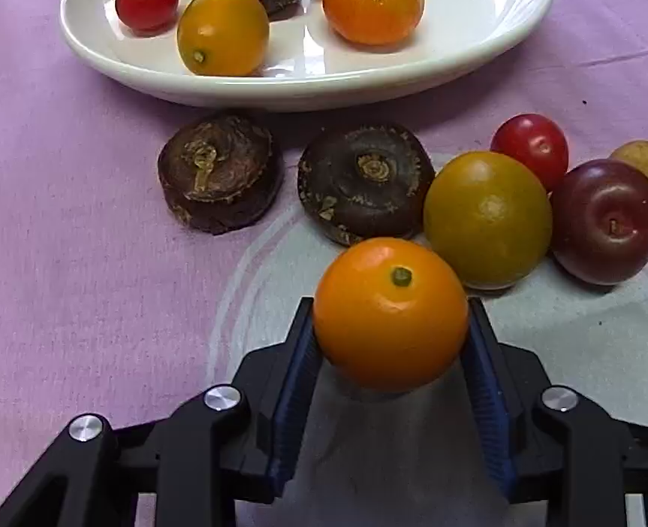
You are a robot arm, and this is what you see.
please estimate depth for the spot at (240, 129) The spot at (240, 129) sits about 14.1 centimetres away.
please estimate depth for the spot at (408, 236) The spot at (408, 236) sits about 13.6 centimetres away.
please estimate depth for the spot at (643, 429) The spot at (643, 429) sits about 6.9 centimetres away.
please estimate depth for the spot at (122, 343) The spot at (122, 343) sits about 13.0 centimetres away.
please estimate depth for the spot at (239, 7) The spot at (239, 7) sits about 14.5 centimetres away.
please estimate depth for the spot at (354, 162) The spot at (354, 162) sits about 13.7 centimetres away.
